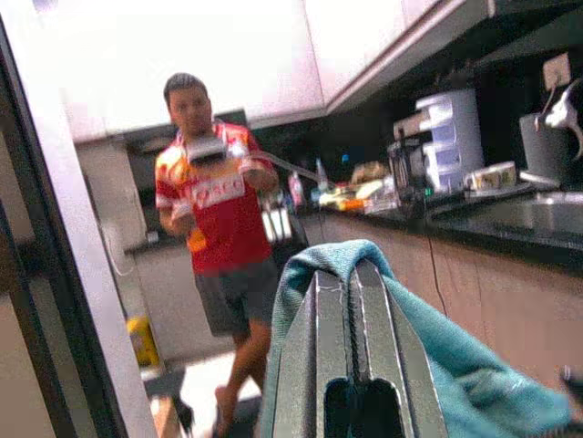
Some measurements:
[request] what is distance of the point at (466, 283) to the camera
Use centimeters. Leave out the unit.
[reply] 93.9
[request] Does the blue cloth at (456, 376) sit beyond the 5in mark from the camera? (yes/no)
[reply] no
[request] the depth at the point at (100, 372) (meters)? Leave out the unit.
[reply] 0.846
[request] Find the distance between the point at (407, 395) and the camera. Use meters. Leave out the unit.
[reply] 0.065
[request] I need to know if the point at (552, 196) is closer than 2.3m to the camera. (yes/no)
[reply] yes
